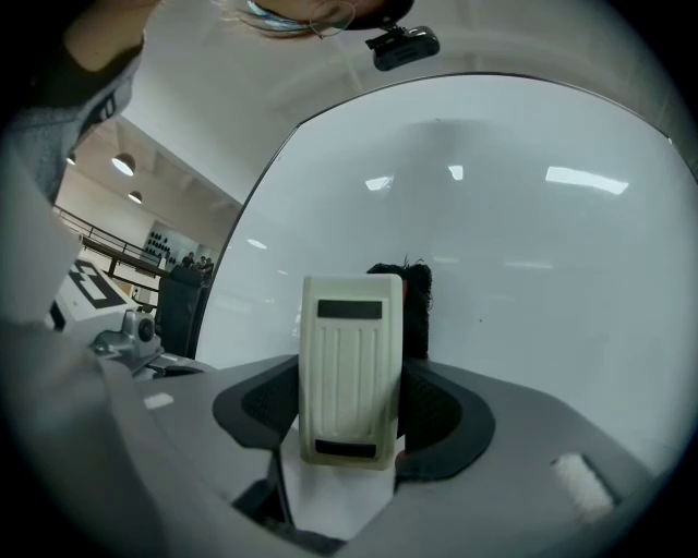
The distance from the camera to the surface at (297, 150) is 31.0 centimetres.
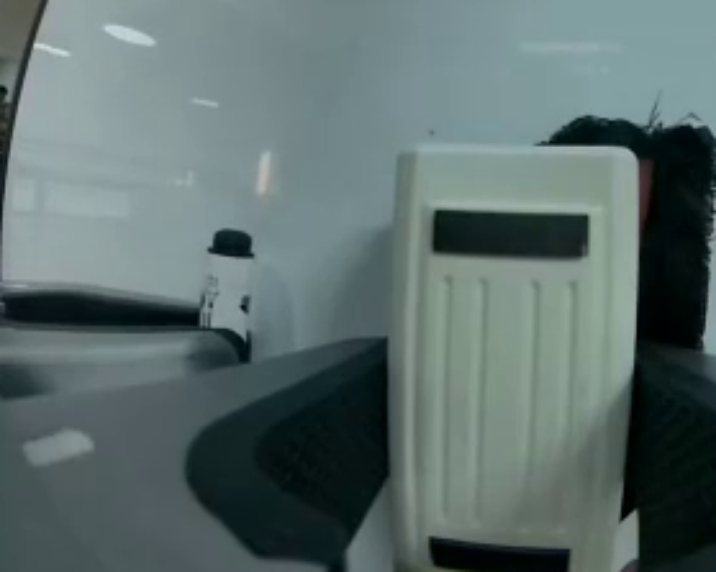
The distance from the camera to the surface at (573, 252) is 7.0 centimetres.
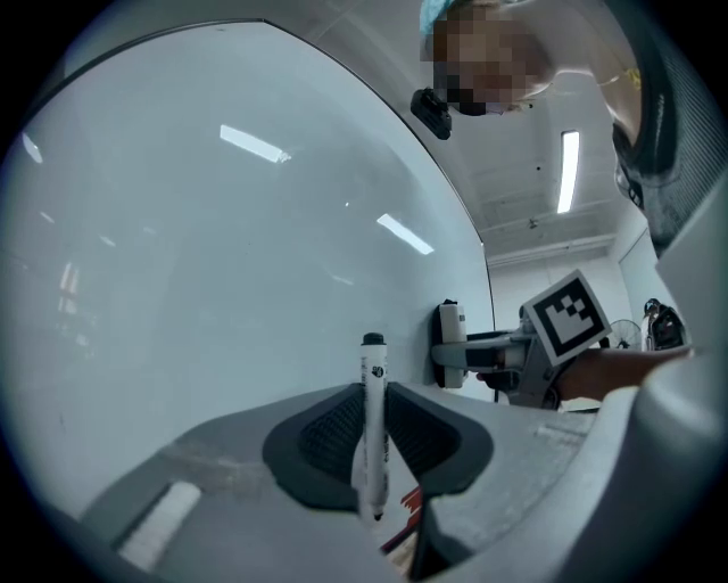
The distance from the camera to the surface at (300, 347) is 11.0 centimetres.
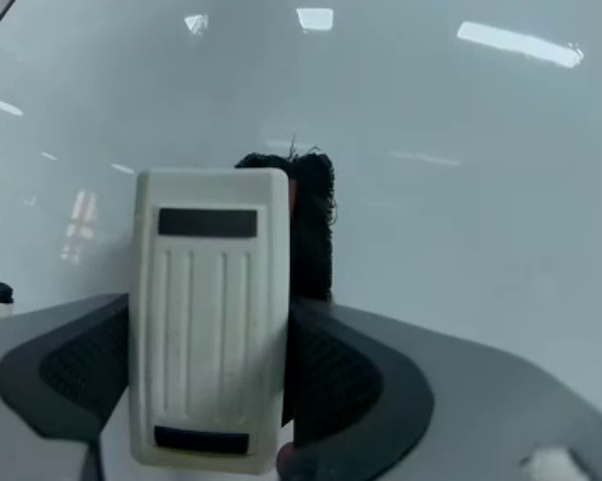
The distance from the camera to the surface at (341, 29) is 12.8 centimetres.
